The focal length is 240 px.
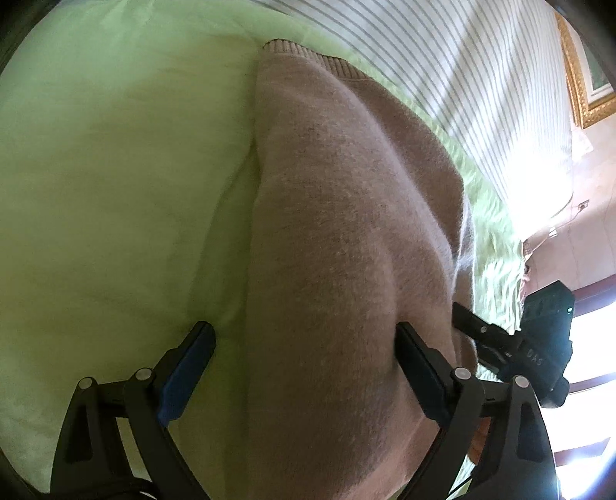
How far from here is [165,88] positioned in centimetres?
10.6

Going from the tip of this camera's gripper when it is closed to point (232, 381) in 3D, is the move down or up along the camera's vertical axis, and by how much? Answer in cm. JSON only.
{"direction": "down", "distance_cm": 3.2}

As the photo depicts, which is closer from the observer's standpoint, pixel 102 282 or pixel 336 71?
pixel 102 282

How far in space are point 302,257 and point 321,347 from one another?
36 millimetres

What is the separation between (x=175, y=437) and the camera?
86mm

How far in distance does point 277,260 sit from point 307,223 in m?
0.020

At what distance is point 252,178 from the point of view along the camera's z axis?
0.133m

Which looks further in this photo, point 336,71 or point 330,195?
point 336,71

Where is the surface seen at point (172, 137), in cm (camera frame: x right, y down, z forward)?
(-7.8, -7.1, 11.2)

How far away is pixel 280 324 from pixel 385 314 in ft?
0.151

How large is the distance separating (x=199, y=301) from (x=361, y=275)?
0.081m

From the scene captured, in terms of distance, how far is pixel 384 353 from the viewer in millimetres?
92

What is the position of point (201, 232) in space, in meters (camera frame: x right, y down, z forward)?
(-0.055, -0.013, 0.118)

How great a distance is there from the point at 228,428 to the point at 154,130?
177 mm

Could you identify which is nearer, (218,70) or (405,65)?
(218,70)

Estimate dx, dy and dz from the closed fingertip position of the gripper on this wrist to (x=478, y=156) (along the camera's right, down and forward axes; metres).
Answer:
(0.279, -0.194, 0.149)

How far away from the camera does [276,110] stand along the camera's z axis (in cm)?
12.0

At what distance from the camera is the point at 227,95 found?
0.409ft

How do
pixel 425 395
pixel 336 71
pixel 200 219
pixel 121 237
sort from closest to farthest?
pixel 425 395
pixel 121 237
pixel 200 219
pixel 336 71

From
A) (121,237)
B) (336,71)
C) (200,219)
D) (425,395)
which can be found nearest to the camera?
(425,395)

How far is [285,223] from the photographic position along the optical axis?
0.332 feet

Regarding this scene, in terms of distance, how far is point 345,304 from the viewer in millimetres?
92

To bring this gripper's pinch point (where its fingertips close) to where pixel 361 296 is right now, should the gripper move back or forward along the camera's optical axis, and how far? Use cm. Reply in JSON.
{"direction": "back", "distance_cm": 3.7}

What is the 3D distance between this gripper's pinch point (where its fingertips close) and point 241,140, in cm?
11.4

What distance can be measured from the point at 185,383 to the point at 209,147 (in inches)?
4.91

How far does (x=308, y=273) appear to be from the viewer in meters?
0.095

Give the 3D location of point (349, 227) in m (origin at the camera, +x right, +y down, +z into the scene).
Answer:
(0.019, -0.012, 0.100)
